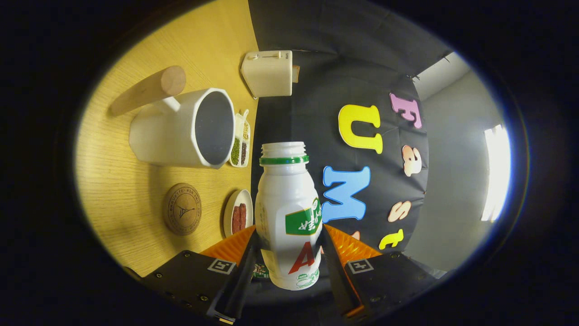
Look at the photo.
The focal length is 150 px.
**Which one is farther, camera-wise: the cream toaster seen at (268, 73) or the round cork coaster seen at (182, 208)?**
cream toaster

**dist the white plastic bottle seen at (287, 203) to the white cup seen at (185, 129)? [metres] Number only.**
0.103

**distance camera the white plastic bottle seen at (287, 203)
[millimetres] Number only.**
99

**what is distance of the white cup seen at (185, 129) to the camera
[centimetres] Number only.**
9.1

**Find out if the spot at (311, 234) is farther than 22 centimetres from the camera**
Nope.

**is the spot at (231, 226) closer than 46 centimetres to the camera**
Yep.

